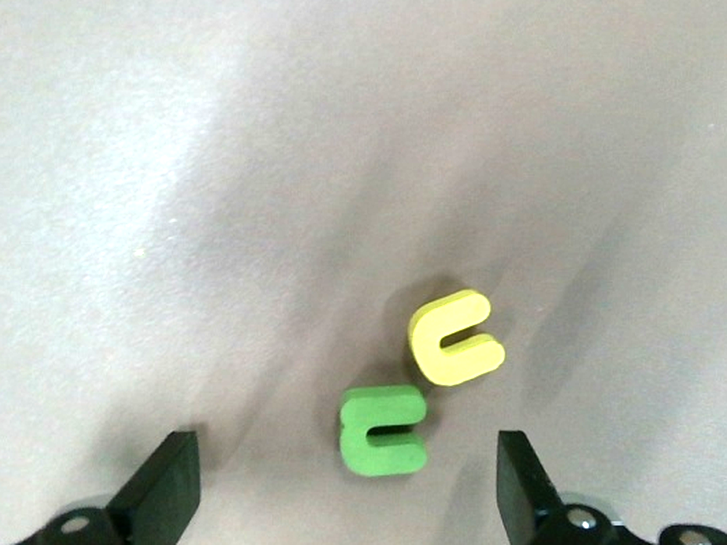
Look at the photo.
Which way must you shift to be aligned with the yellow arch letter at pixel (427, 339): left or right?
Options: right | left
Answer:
right
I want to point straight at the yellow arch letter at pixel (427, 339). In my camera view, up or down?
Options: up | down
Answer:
up
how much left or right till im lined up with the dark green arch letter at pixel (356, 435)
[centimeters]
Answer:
Right by 0.3 centimetres
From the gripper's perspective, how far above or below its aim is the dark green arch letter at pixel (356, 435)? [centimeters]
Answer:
Up by 1.0 centimetres
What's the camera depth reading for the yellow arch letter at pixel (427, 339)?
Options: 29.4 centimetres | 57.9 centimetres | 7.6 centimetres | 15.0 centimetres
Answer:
15.0 centimetres
